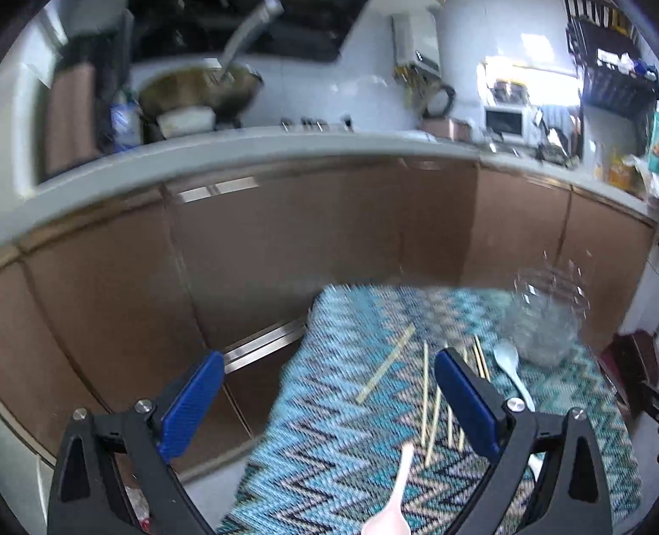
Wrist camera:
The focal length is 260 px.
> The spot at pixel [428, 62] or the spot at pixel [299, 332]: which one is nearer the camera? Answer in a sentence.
Looking at the spot at pixel [428, 62] and the spot at pixel [299, 332], what sits nearer the lens is the spot at pixel [299, 332].
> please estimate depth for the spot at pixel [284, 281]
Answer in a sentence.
In this image, the depth of the spot at pixel [284, 281] is roughly 49.9 centimeters.
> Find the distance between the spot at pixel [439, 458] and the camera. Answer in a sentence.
The spot at pixel [439, 458] is at a depth of 23.1 centimeters.
